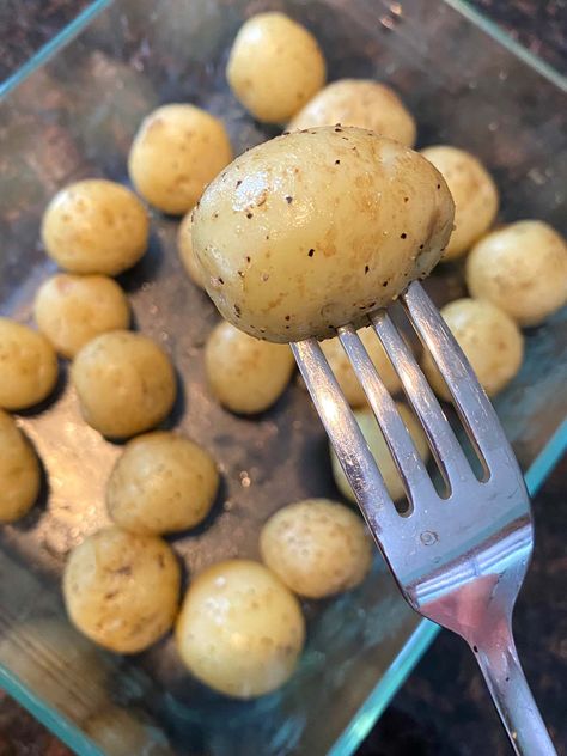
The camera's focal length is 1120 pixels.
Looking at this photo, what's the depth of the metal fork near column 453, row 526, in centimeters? 19.1cm
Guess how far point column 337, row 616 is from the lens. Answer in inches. 10.1in
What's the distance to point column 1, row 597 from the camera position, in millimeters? 248mm
